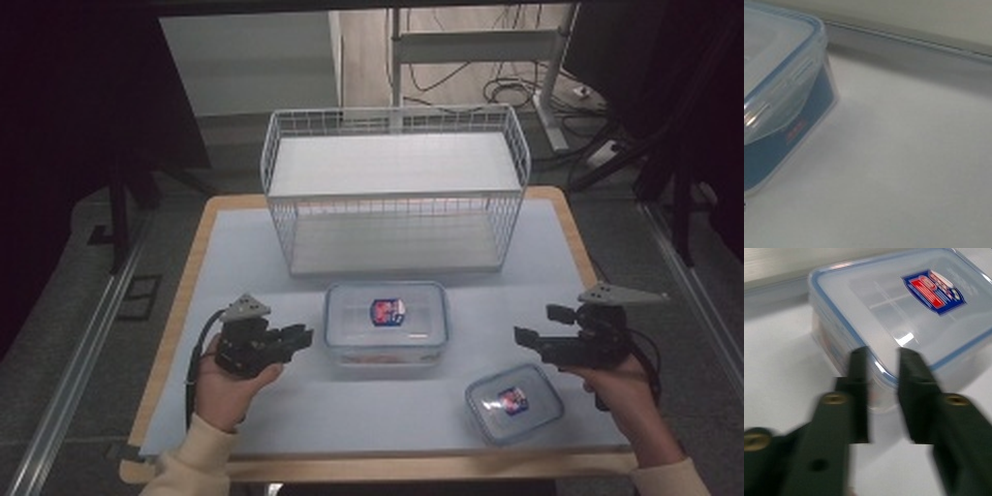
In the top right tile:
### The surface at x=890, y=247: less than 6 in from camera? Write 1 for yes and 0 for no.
0

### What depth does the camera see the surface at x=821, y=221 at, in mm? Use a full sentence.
The camera is separated from the surface at x=821, y=221 by 219 mm.

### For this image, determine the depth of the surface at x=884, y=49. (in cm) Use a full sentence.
Relative to the camera, the surface at x=884, y=49 sits at a depth of 31.7 cm.

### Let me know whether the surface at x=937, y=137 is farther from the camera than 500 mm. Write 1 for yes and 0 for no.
0

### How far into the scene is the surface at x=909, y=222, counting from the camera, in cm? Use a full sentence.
The distance from the camera to the surface at x=909, y=222 is 20.8 cm.

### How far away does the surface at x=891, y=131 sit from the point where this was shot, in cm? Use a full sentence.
The surface at x=891, y=131 has a depth from the camera of 25.5 cm.

